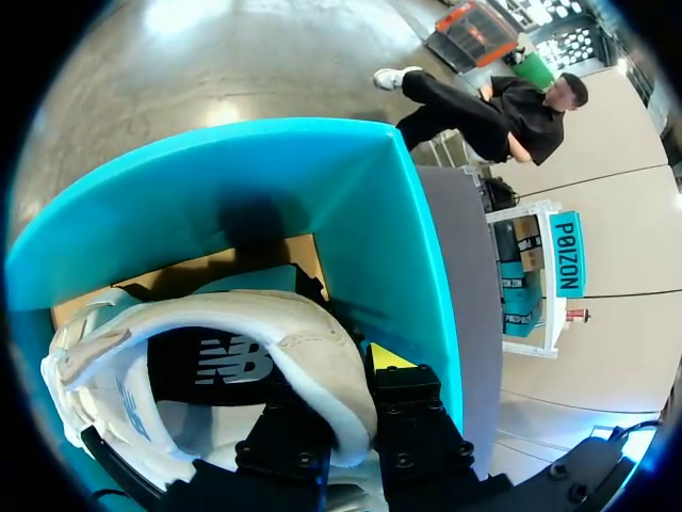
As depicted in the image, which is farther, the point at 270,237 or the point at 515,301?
the point at 515,301

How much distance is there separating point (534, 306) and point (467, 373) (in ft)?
3.726

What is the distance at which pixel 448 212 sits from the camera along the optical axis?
30.5 centimetres

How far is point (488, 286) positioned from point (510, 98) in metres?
1.176

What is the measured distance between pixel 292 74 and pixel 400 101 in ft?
2.700

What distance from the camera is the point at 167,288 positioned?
5.48 inches

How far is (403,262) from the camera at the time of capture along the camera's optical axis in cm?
10.1

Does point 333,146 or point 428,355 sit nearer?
point 333,146

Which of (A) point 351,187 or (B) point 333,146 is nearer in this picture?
(B) point 333,146

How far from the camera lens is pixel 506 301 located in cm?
106.4

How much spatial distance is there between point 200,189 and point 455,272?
12.36 inches

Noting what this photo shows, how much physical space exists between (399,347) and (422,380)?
0.049m

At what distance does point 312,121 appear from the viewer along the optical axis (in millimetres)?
68

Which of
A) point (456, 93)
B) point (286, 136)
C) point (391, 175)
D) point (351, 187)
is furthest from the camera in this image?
point (456, 93)

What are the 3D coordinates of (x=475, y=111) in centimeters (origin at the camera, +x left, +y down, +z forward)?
(-48.1, -60.6, 65.6)

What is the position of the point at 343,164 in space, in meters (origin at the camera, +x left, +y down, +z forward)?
(0.006, -0.044, 0.095)

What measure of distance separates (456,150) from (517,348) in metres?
1.557

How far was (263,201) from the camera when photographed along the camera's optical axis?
105 mm

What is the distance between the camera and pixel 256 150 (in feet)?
0.216

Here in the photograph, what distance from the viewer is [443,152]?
4.941 ft

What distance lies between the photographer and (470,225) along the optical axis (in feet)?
1.079

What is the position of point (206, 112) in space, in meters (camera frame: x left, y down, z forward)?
(0.784, -0.783, 0.777)

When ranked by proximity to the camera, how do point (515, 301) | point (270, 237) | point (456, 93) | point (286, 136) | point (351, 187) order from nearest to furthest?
point (286, 136) → point (351, 187) → point (270, 237) → point (456, 93) → point (515, 301)
